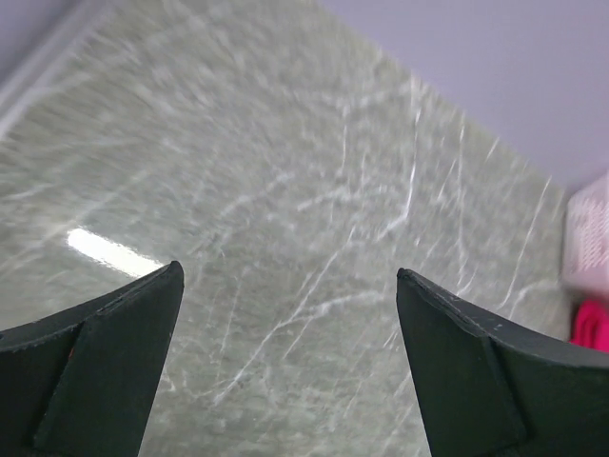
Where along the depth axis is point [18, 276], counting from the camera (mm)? 343 millimetres
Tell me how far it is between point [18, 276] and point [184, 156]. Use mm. 203 millimetres
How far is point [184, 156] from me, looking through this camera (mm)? 437 millimetres
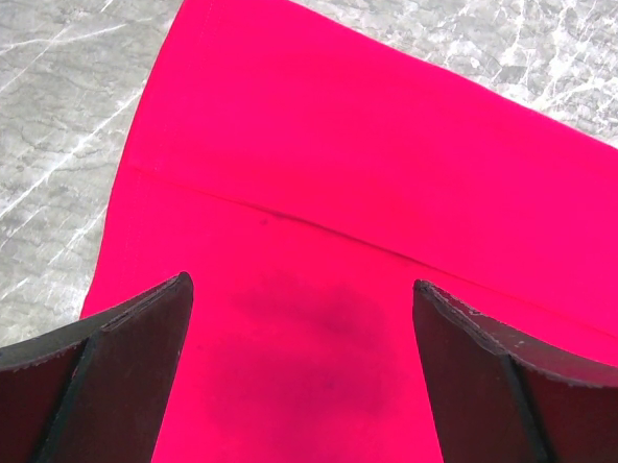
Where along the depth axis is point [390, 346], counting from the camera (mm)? 275 millimetres
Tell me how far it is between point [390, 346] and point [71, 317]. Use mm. 202 millimetres
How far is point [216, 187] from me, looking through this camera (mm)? 256 millimetres
